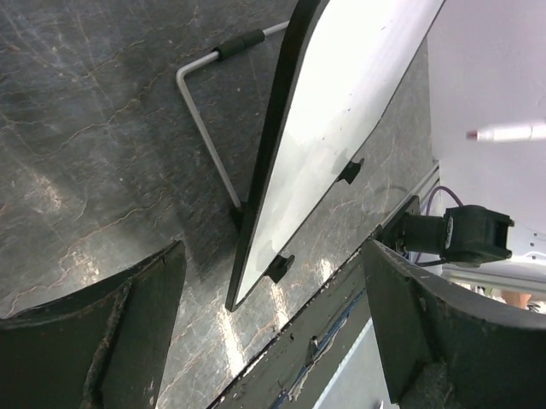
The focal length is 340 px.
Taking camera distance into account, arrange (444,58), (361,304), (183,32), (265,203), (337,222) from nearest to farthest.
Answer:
(265,203), (183,32), (337,222), (361,304), (444,58)

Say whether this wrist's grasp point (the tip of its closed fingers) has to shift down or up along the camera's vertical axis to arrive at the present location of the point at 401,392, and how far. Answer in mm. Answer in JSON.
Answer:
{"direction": "down", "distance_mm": 37}

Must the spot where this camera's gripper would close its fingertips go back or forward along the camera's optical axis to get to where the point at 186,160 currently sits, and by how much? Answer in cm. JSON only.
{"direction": "forward", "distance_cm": 7.2}

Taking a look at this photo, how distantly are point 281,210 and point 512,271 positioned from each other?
30.70 inches

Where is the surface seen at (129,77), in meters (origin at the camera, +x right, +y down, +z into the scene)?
(-0.084, -0.072, 0.187)

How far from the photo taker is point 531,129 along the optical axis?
0.609 ft

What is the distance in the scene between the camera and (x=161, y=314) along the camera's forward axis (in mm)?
116

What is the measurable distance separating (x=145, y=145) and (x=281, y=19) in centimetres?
18.0

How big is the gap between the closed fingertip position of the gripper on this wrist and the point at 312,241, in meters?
0.210

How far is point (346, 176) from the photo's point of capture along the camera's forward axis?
365mm

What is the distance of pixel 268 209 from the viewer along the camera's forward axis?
5.89 inches

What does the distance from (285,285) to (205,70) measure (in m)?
0.200

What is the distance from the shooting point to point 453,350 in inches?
2.86

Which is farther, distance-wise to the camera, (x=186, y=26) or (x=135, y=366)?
(x=186, y=26)

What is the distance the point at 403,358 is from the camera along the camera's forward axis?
9.8cm

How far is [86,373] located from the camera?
6.9 cm

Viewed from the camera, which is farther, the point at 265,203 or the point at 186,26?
the point at 186,26

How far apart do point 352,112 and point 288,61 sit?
129mm

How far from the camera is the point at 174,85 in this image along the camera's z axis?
211 mm

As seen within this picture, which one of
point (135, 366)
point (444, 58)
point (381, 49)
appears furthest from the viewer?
point (444, 58)

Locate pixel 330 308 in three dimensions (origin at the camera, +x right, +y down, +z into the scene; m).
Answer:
(0.062, 0.121, 0.393)

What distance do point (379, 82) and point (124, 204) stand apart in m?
0.185

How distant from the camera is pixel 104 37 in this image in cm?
17.5

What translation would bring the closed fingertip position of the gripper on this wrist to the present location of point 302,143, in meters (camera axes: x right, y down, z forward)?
(0.012, -0.045, -0.011)

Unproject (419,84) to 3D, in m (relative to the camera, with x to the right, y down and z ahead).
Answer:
(0.272, -0.233, 0.640)

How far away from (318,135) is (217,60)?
12.5cm

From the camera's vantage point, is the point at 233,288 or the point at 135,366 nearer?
the point at 135,366
